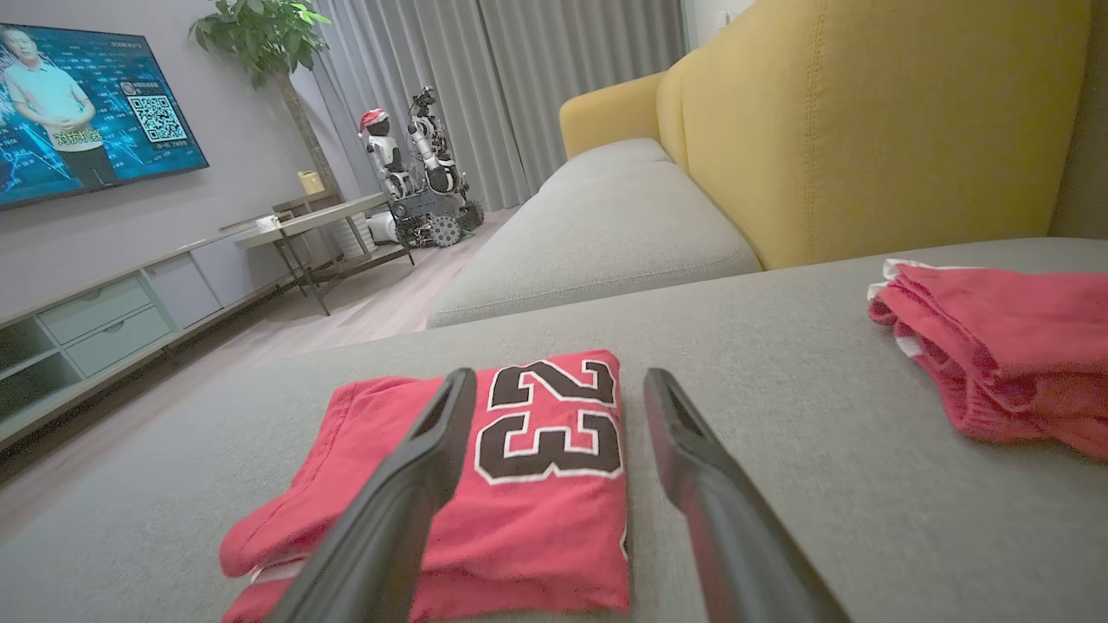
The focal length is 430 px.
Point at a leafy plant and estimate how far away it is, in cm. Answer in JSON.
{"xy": [260, 28], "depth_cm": 259.4}
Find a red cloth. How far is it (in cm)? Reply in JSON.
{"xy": [1006, 330], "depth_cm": 18.0}
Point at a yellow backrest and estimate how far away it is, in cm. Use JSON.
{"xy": [867, 115], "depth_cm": 45.6}
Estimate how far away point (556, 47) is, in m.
3.163
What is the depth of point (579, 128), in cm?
265.7
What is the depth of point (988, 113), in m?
0.430
